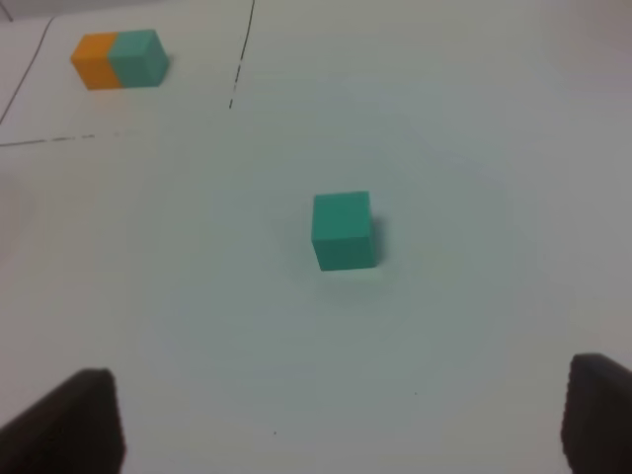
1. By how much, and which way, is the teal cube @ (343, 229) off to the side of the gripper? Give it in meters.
0.016 meters to the right.
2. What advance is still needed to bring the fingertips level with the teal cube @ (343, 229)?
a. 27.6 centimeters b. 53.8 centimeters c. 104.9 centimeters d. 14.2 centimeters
a
